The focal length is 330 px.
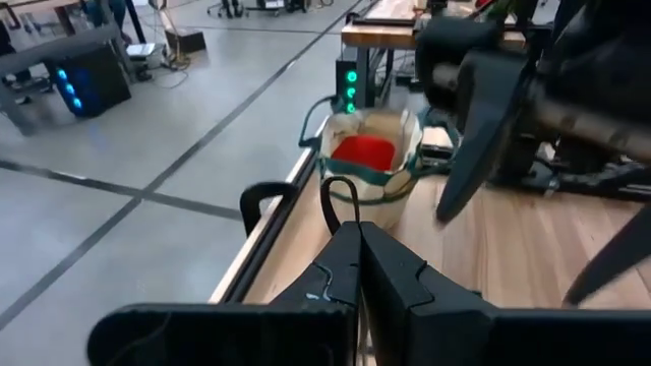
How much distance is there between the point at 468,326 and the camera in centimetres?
3.9

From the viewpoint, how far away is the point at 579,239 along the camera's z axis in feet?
1.603

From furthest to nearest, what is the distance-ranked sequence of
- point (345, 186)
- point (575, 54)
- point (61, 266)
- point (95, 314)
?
point (61, 266)
point (95, 314)
point (345, 186)
point (575, 54)

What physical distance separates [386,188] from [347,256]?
13.31 inches

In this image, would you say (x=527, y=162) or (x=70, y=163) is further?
(x=70, y=163)

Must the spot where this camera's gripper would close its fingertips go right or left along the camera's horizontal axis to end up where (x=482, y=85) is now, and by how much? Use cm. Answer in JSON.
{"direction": "right", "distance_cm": 6.1}

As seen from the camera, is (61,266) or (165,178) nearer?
(61,266)

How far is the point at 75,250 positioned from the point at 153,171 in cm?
69.5

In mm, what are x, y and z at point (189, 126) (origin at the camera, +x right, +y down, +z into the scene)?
(-1118, -483, 2665)

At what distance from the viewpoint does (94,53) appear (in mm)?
2778

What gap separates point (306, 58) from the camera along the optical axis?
396.4cm

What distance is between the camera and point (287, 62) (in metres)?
3.840

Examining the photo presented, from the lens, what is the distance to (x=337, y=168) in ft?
1.386

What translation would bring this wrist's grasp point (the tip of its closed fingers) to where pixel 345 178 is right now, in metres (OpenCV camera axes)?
(0.012, -0.028, 0.299)

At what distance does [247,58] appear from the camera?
13.229 feet

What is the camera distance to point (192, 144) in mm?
2424

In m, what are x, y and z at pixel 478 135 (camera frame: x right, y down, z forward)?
(0.066, -0.022, 0.144)

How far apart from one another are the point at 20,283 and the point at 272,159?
1.410 m

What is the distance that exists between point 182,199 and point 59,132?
160.0 cm

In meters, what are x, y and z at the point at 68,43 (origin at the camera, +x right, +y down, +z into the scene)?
(-2.216, -1.224, 2.787)

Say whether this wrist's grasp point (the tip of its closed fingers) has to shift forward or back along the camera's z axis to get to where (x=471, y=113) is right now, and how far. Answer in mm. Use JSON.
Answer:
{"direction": "forward", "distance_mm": 40}

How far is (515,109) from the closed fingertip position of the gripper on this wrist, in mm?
105

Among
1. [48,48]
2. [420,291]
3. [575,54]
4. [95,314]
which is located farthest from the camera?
[48,48]

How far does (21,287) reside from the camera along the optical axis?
57.67 inches

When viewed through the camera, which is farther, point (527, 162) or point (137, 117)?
point (137, 117)

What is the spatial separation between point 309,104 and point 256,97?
542 millimetres

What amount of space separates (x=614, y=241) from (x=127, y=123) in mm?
3231
